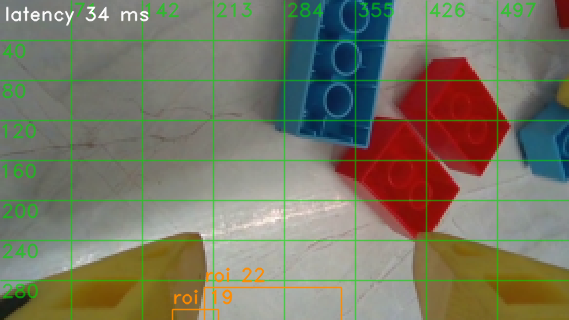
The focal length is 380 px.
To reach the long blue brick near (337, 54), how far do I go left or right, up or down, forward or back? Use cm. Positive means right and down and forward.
(1.2, -2.7, 7.3)

